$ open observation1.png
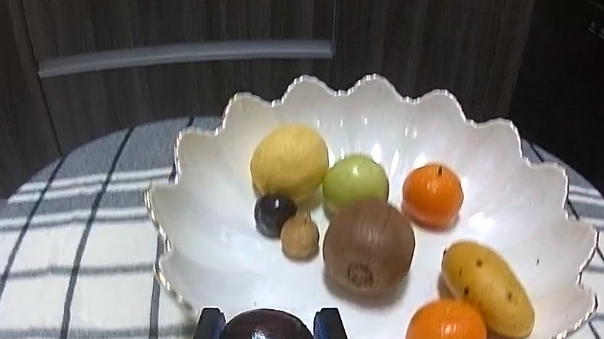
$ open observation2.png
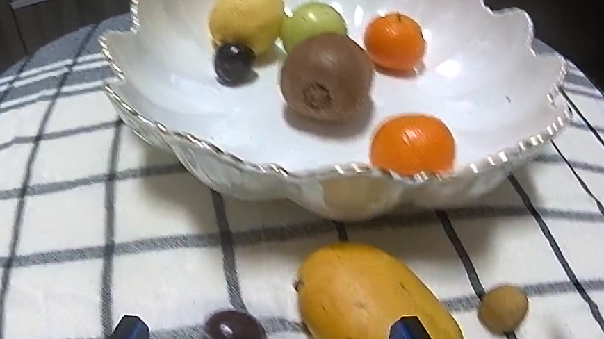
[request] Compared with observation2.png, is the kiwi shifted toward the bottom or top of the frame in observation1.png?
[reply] bottom
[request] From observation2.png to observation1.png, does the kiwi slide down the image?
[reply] yes
